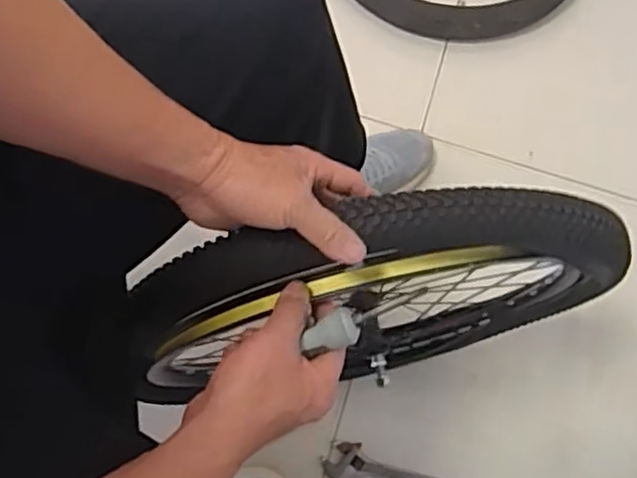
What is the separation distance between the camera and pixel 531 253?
559 mm

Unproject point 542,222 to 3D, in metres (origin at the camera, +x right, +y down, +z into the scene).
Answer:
(0.172, -0.013, 0.527)

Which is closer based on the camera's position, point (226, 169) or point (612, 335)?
point (226, 169)

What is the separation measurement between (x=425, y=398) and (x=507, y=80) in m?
0.526

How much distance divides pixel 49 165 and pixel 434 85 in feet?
2.331

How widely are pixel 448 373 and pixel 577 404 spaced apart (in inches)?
7.56

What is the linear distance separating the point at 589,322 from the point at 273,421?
0.684 metres

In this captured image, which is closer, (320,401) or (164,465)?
(164,465)

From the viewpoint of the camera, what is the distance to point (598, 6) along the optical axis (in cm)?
116.9

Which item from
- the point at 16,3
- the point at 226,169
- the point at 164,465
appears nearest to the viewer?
the point at 16,3

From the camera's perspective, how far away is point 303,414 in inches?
18.68

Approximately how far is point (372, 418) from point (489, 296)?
0.797 feet

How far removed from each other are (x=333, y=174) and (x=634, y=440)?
0.702m

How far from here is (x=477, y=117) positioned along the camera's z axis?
1079 mm

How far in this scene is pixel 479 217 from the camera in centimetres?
50.9

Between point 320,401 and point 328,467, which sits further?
point 328,467

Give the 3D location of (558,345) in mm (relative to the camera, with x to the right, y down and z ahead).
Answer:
(346, 153, 996)

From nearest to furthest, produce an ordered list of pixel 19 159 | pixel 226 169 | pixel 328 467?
pixel 226 169 < pixel 19 159 < pixel 328 467

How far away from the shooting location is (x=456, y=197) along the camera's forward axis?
51.5cm

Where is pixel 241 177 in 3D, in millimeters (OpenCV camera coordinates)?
(-52, -42, 474)

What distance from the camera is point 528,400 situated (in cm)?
98.1

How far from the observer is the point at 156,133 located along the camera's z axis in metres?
0.437

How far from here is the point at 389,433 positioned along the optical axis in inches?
37.30
